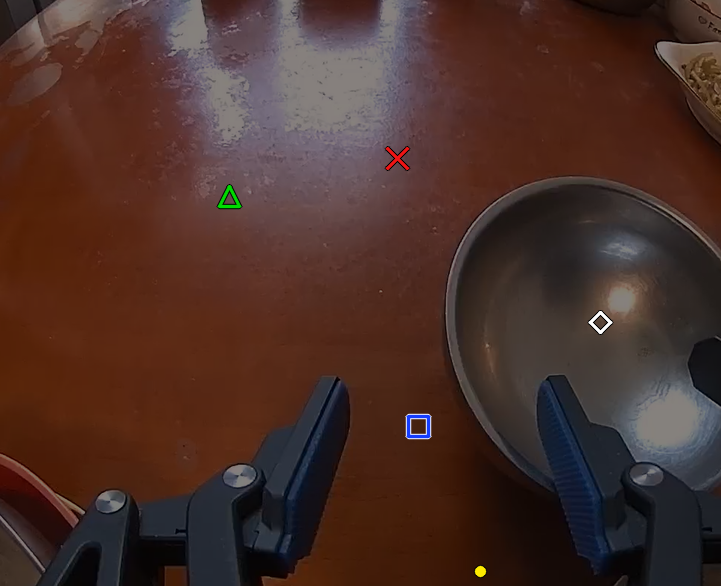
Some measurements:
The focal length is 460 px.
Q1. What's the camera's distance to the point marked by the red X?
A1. The camera sees the point marked by the red X at a depth of 9.3 inches.

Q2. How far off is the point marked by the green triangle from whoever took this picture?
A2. The depth at the point marked by the green triangle is 8.9 inches.

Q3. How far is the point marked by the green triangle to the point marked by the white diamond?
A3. distance from the point marked by the green triangle to the point marked by the white diamond is roughly 7.2 inches

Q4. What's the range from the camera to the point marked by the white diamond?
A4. The depth of the point marked by the white diamond is 5.8 inches.

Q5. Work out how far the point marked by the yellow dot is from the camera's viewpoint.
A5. The camera is separated from the point marked by the yellow dot by 5.6 inches.

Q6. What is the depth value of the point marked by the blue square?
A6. Judging by eye, the point marked by the blue square is 6.7 inches from the camera.

